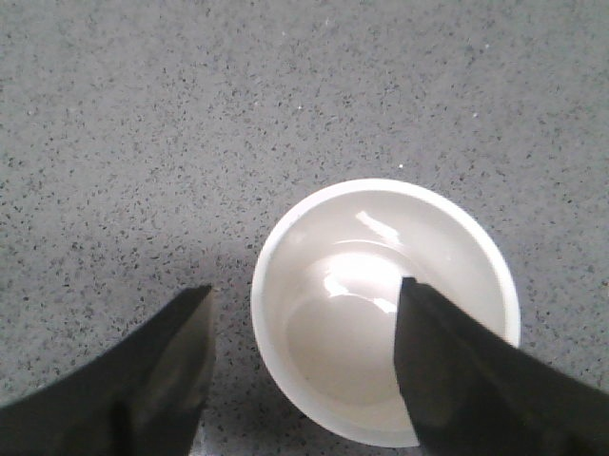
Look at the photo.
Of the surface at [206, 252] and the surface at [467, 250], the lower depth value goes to the surface at [467, 250].
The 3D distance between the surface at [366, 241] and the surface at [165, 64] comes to 18.1 centimeters.
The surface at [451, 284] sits 19.7 centimeters from the camera.
